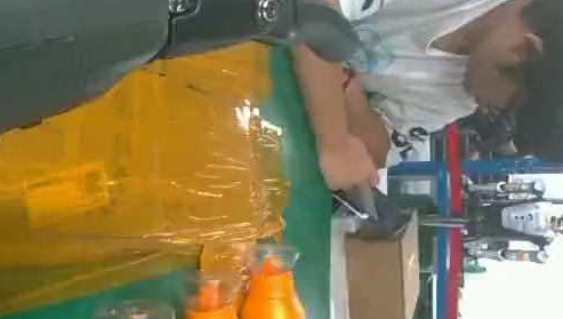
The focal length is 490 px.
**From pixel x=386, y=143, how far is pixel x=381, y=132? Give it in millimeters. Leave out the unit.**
29

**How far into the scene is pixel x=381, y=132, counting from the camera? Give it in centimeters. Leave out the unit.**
107.7

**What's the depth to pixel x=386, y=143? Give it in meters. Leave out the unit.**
1.088

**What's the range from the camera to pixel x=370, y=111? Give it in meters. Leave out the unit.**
1.054

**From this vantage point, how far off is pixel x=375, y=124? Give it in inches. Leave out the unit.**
42.0

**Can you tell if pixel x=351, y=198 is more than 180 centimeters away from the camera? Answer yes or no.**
no

